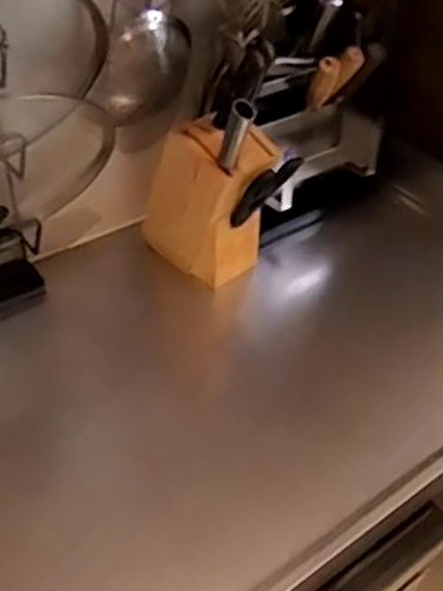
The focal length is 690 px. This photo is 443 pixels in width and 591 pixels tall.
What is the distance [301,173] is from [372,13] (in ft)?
0.87

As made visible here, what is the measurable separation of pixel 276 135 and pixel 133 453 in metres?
0.56

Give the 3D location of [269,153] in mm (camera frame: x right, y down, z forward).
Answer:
(61, -179, 872)

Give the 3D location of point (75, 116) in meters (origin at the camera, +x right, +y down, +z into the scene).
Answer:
(-0.181, -0.223, 0.879)

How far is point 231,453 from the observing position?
864mm

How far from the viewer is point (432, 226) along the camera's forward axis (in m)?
1.14

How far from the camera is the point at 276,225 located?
1.09 meters

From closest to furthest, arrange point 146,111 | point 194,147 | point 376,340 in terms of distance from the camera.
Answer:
point 194,147 < point 146,111 < point 376,340

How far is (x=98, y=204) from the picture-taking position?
1.03m

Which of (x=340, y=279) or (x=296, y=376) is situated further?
(x=340, y=279)

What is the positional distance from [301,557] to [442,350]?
503 mm

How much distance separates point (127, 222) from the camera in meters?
1.08

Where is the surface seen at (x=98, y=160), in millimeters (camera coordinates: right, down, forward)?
(-157, -173, 903)

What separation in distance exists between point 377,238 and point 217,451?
48.0cm

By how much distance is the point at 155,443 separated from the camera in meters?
0.89

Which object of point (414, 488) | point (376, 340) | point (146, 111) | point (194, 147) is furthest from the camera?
point (376, 340)

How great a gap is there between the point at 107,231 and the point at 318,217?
338mm

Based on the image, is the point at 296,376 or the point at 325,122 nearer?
the point at 296,376

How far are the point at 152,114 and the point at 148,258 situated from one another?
220mm

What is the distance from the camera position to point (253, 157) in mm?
854

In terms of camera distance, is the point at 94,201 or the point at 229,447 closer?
the point at 229,447

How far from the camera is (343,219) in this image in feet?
3.74

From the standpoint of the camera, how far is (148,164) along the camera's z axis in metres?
1.05
